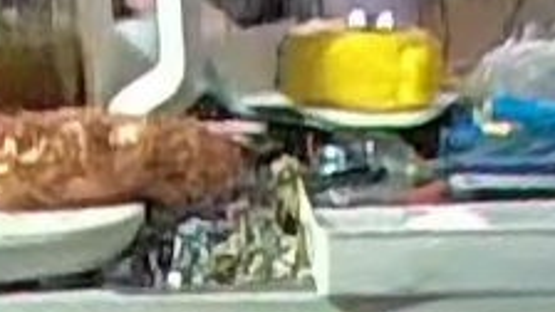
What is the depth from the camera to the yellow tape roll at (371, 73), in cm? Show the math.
Edges: (278, 62), (444, 76)
Real size across the view ≈ 8.4 cm
Apparent size = √((444 − 278)² + (76 − 62)²) = 167 px
Focal length ≈ 1430 px
Depth = focal length × real size / apparent size = 1430 × 8.4 / 167 = 71.9 cm
